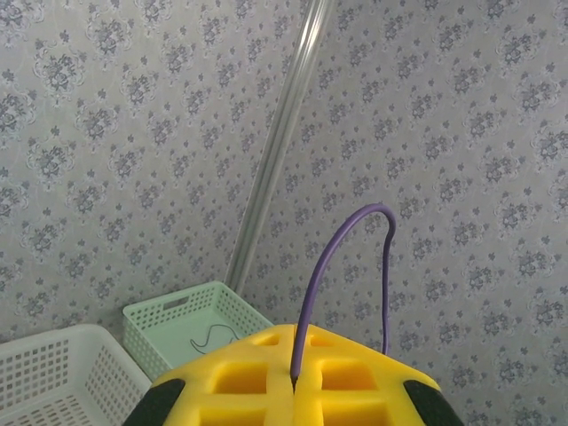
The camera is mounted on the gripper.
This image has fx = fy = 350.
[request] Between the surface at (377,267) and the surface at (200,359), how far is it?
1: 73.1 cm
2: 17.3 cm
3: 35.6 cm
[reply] 1
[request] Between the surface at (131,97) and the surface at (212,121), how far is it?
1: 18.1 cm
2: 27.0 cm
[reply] 1
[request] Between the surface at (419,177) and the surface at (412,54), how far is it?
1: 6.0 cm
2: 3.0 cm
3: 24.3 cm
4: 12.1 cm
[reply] 3
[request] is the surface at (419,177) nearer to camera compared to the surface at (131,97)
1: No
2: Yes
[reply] 1
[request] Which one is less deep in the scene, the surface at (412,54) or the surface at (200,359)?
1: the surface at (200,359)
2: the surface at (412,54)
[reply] 1
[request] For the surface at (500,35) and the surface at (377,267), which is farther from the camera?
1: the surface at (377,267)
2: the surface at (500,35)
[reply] 1
